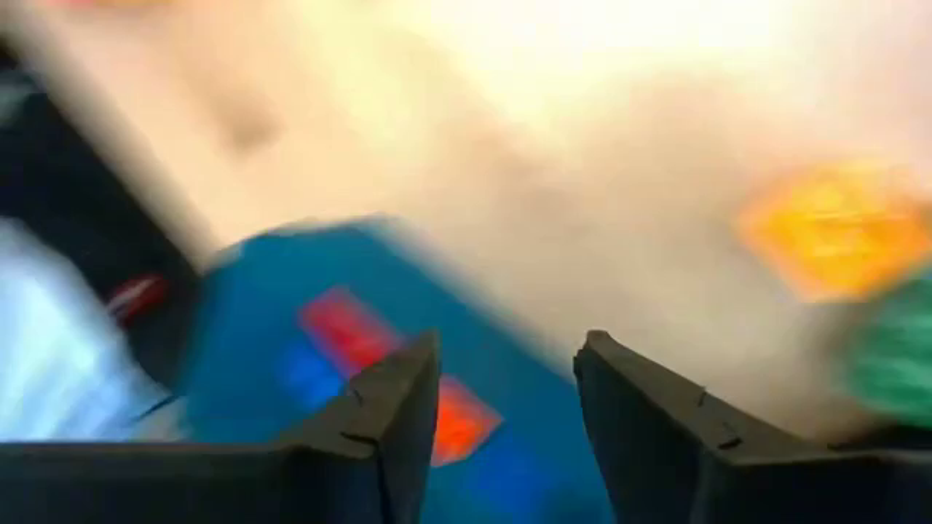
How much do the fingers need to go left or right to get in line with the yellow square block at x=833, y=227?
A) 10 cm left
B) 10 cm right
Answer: B
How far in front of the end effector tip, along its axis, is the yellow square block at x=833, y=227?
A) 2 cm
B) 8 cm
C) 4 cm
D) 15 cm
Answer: C
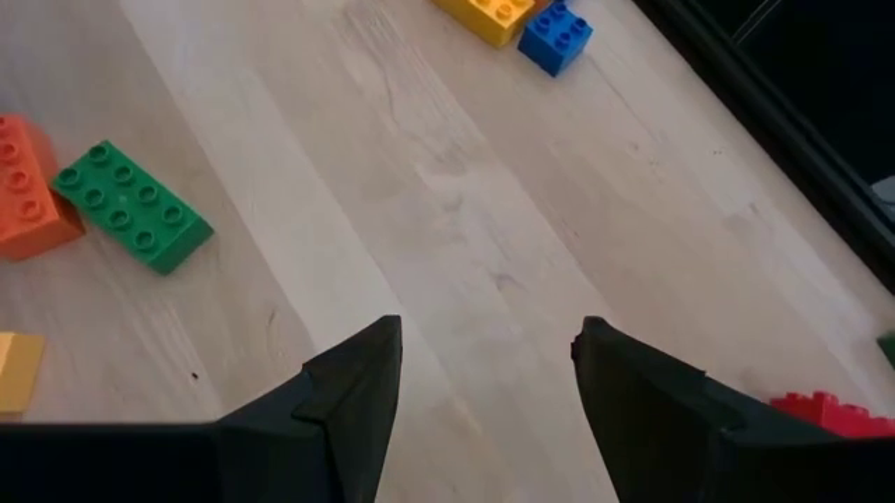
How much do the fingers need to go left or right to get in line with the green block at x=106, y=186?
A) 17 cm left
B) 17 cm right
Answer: A
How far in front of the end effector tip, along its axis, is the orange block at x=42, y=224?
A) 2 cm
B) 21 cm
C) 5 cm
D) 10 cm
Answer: D
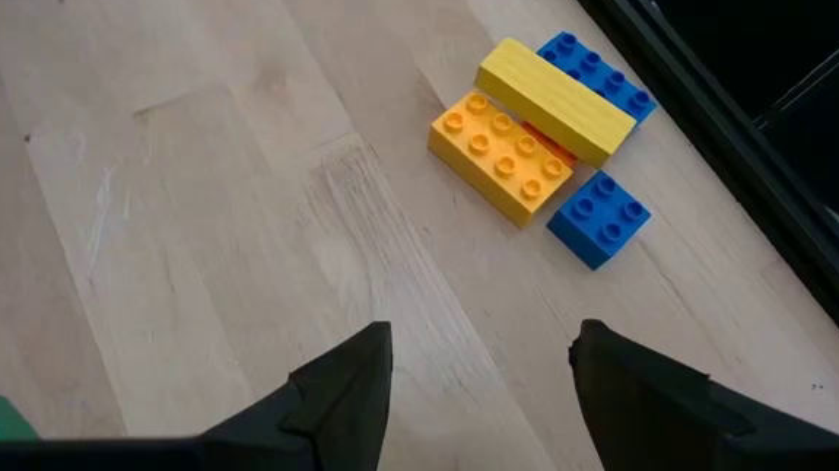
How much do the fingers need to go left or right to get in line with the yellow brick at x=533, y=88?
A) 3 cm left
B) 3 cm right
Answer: B
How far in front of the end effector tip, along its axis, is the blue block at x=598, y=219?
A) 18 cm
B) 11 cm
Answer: B
